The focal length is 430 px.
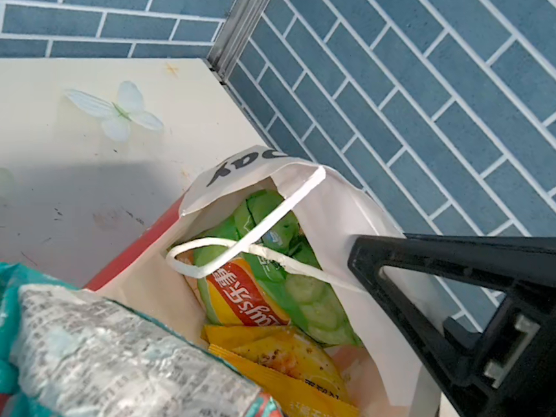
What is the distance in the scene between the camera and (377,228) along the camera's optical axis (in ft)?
0.58

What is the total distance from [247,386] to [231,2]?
69.2cm

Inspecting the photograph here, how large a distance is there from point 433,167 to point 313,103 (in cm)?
20.4

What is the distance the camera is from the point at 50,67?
1.649 ft

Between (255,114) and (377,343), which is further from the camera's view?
(255,114)

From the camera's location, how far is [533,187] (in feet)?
1.79

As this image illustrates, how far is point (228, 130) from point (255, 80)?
15.3cm

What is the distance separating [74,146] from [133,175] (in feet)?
0.22

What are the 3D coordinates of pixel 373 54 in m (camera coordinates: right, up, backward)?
(0.126, 0.190, -0.631)

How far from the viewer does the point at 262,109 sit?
760 millimetres

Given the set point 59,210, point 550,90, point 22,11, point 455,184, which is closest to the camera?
point 59,210

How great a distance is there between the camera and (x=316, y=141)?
0.71m

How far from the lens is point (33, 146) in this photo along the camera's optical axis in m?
0.43

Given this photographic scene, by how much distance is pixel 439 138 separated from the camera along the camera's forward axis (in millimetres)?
600

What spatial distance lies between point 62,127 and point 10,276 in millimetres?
416

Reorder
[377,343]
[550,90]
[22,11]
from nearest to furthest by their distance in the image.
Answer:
[377,343], [22,11], [550,90]

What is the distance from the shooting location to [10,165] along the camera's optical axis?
15.69 inches

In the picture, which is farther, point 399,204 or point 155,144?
point 399,204

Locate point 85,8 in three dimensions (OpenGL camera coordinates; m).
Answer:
(-0.229, 0.216, -0.518)

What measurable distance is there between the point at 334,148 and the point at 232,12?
0.846 ft

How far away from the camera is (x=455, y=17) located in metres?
0.56

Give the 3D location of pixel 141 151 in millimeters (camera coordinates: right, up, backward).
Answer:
(-164, 60, -509)

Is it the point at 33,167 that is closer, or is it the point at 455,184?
the point at 33,167
